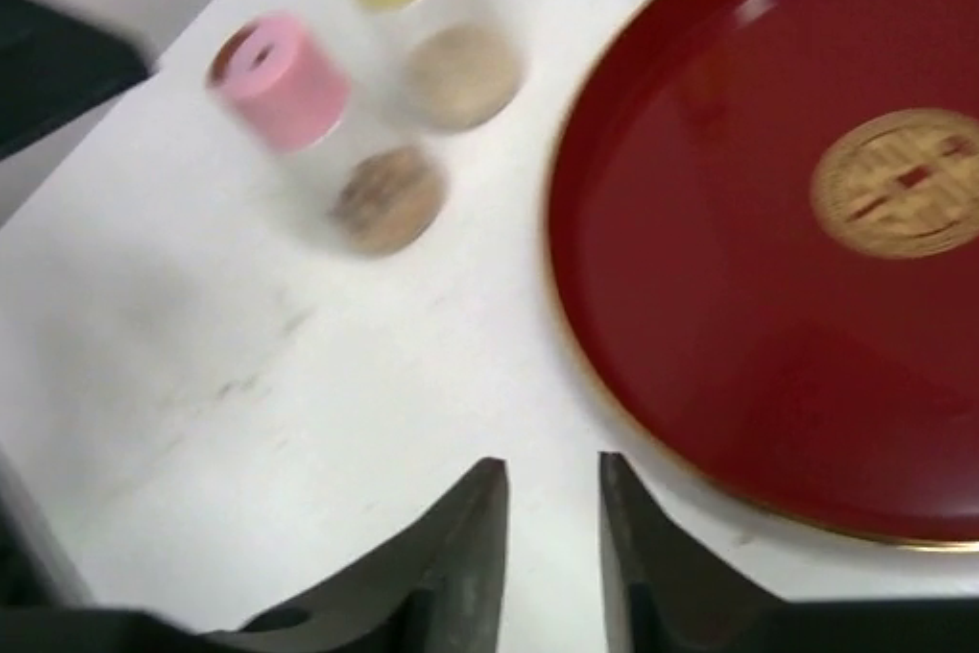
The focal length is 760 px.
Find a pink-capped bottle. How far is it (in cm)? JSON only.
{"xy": [273, 77], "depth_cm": 29.6}
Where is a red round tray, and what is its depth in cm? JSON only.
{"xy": [870, 185], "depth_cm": 30.4}
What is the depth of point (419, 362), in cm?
35.0
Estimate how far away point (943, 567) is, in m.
0.245
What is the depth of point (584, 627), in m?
0.276
